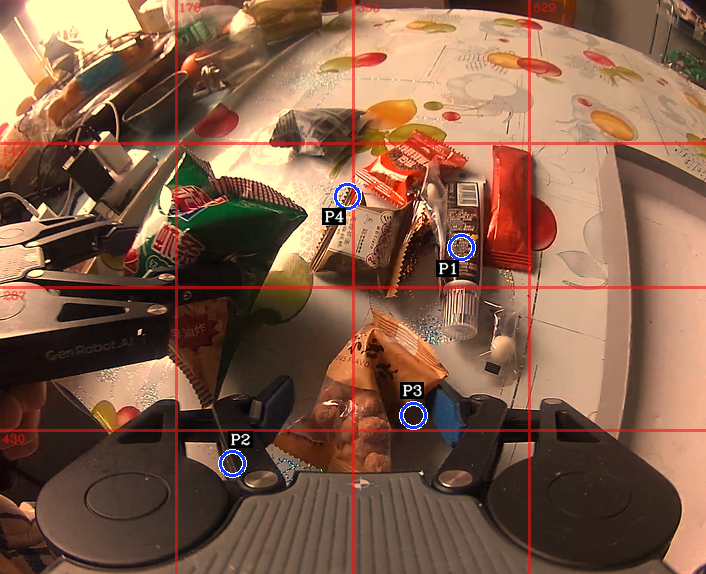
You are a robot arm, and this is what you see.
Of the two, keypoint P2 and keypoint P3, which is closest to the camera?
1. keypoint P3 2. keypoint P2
2
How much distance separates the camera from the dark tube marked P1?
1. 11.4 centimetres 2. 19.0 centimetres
2
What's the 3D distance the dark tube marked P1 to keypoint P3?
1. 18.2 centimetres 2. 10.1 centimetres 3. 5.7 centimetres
2
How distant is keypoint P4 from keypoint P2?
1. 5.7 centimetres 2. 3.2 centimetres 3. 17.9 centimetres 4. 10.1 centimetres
3
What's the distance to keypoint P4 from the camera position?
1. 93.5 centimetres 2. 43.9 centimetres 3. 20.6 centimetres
3
